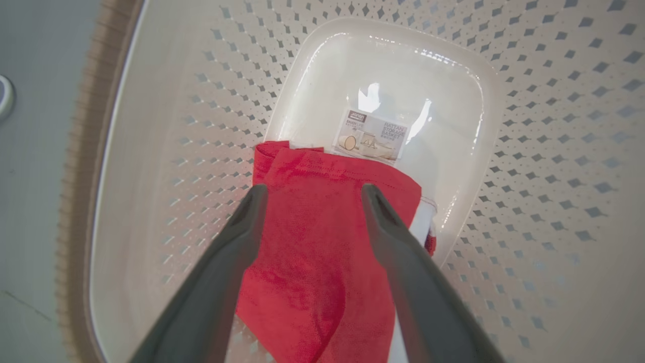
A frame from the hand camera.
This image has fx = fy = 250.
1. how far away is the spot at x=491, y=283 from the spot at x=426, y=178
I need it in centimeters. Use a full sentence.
The straight-line distance between the spot at x=426, y=178 and the spot at x=491, y=283 is 9.1 cm.
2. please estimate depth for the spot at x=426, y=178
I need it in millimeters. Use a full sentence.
The range from the camera to the spot at x=426, y=178 is 211 mm.
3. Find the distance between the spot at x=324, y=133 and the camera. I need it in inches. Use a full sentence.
Relative to the camera, the spot at x=324, y=133 sits at a depth of 9.2 in.
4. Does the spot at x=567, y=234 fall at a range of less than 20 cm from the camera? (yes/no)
Yes.
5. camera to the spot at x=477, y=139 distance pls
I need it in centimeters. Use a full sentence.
The spot at x=477, y=139 has a depth from the camera of 19.5 cm.
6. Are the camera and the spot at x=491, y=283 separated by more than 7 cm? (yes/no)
Yes.
